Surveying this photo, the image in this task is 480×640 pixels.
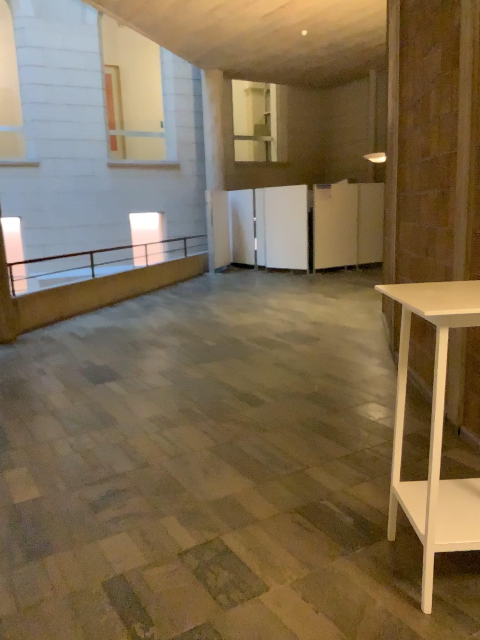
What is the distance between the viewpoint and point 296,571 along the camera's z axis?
91.5 inches

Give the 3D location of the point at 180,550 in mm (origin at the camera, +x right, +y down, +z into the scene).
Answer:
(-268, 1043, 2496)

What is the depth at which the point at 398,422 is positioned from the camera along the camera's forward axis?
2.39 metres

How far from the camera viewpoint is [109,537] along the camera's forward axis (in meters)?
2.62

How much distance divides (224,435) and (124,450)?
26.3 inches

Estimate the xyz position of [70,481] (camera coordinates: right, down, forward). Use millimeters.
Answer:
(-972, 927, 3164)

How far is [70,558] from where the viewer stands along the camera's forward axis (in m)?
2.48

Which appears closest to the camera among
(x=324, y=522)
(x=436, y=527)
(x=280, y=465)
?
(x=436, y=527)

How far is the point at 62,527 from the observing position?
2718mm

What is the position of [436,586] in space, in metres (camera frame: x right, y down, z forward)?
(0.79, 1.07, 2.21)

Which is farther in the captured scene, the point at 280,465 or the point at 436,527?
the point at 280,465

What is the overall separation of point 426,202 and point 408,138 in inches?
25.4

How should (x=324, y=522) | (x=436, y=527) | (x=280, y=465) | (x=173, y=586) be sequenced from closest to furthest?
(x=436, y=527)
(x=173, y=586)
(x=324, y=522)
(x=280, y=465)

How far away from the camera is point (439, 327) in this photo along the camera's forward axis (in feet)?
6.00

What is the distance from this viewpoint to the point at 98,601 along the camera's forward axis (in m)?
2.19

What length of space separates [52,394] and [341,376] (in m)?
2.51

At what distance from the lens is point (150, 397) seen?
14.9 feet

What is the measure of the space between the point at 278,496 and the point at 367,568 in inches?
27.4

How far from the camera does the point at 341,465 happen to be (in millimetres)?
3227

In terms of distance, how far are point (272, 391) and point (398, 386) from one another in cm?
226

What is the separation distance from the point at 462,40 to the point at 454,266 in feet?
4.44
